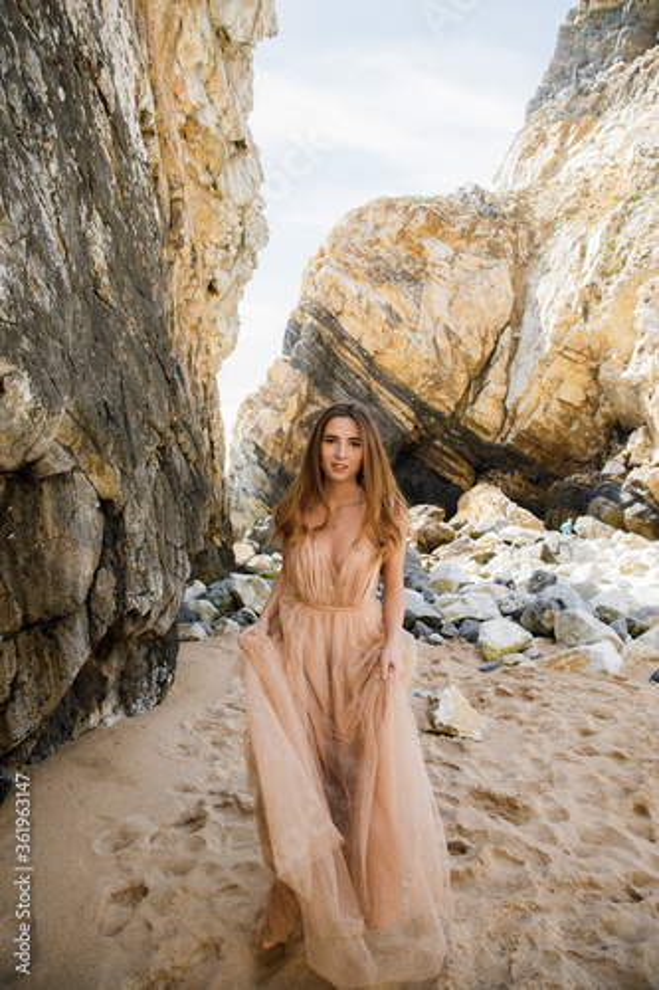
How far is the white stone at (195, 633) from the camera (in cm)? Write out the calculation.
Edge pixels: (178, 635), (208, 632)
Real span ≈ 35.4 cm
Span in the image = √((208 - 178)² + (635 - 632)²) = 30 px
Focal length ≈ 520 px
Distance from the camera = focal length × real span / span in the image = 520 × 35.4 / 30 = 613.6 cm
